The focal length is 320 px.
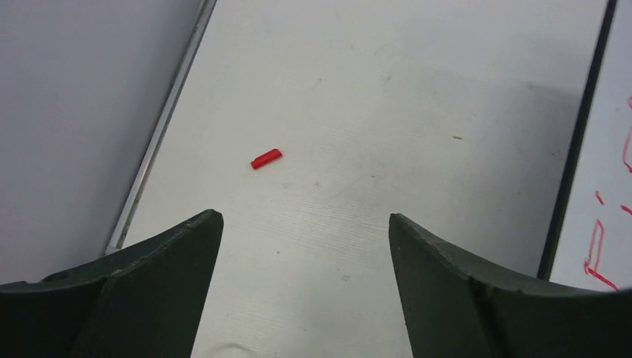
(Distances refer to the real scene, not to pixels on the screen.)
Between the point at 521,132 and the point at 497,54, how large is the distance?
0.119 m

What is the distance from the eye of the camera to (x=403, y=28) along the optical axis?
46.9 cm

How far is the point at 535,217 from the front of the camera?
0.385m

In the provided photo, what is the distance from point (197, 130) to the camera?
1.472 ft

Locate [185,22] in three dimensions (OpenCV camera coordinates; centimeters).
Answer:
(-20.7, -25.8, 51.2)

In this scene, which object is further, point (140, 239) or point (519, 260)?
point (140, 239)

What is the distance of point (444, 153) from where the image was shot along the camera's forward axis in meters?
0.415

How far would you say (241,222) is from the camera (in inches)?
16.12

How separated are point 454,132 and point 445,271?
1.239 ft

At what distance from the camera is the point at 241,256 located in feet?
1.306

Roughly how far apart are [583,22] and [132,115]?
25.85 inches

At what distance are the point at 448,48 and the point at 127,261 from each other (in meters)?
0.489

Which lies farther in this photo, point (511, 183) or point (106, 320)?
point (511, 183)

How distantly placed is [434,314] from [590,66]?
0.262 m

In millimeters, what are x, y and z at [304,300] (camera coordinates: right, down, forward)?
(-12, 139, 379)

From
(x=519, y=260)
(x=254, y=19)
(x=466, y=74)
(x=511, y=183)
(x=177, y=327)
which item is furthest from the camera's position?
(x=254, y=19)

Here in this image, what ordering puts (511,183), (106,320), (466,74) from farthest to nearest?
(466,74), (511,183), (106,320)

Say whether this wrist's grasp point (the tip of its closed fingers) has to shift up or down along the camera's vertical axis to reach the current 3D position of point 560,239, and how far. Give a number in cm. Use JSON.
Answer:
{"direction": "down", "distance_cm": 2.0}

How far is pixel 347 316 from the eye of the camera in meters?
0.371

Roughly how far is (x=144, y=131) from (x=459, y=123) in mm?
446

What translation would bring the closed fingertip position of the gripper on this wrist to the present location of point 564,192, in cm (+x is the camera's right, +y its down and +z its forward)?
(17.2, -1.0, 6.3)

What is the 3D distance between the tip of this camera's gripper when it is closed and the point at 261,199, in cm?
27.4

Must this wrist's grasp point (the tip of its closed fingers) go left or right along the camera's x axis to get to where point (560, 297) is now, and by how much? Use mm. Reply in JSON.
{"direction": "right", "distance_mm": 41}

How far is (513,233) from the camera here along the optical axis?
1.254 feet

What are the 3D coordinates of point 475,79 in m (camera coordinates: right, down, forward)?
(0.222, -0.142, 0.439)

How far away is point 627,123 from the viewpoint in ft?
0.831

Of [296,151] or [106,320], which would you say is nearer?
[106,320]
